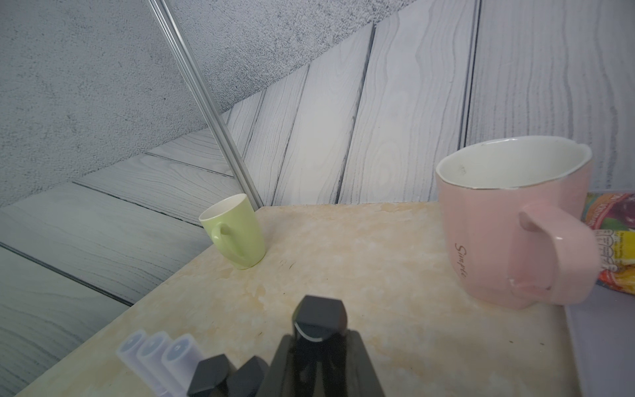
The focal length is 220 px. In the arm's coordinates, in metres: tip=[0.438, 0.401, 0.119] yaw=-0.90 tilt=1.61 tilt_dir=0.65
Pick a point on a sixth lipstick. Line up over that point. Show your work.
Sixth lipstick: at (319, 318)
Where the gripper would land: (315, 339)
Gap right in the picture ≈ 0.007 m
Gap up in the picture ≈ -0.004 m
Picture right, in the arm's axes = (cos(yaw), sin(yaw)) = (cos(-0.90), sin(-0.90)) = (0.622, -0.783)
Picture up, in the arm's axes = (-sin(yaw), cos(yaw)) = (0.783, 0.622)
Move = gap right × picture right + gap up × picture up = 0.007 × (0.622, -0.783) + (-0.004) × (0.783, 0.622) = (0.001, -0.008) m
Goal = tip + move = (0.438, 0.401) + (0.001, -0.008) = (0.439, 0.393) m
Distance to move = √(0.001² + (-0.008)²) = 0.008 m
Lined up before the move (within 0.02 m)? 0.008 < 0.02, so yes
